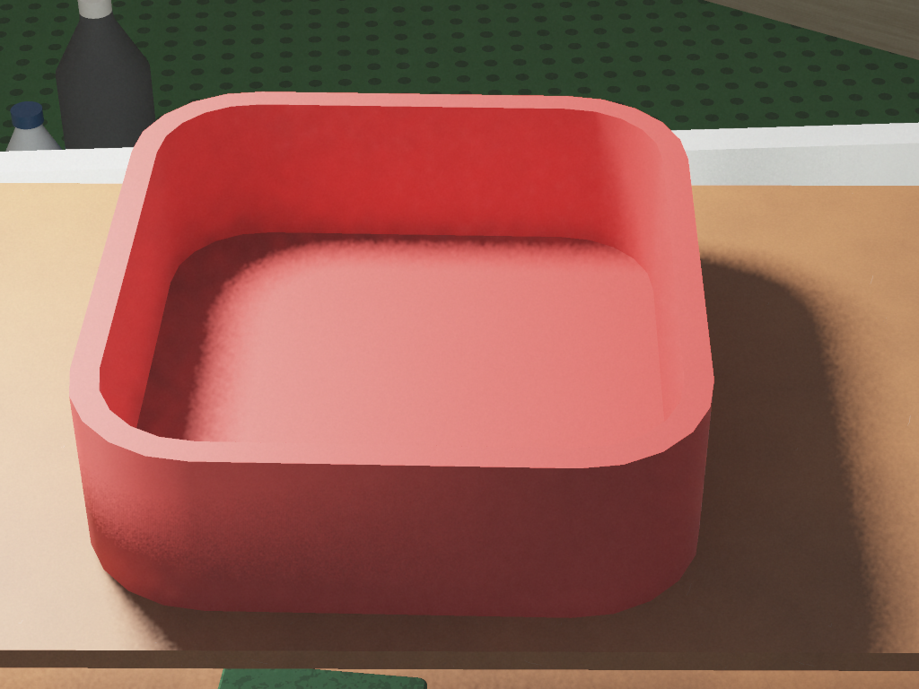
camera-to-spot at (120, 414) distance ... 20.4 inches
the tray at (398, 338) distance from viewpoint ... 22.6 inches
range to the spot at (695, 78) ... 138.8 inches
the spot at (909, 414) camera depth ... 21.7 inches
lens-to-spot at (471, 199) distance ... 23.8 inches
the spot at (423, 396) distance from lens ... 21.8 inches
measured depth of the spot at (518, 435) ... 21.3 inches
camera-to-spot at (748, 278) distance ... 23.7 inches
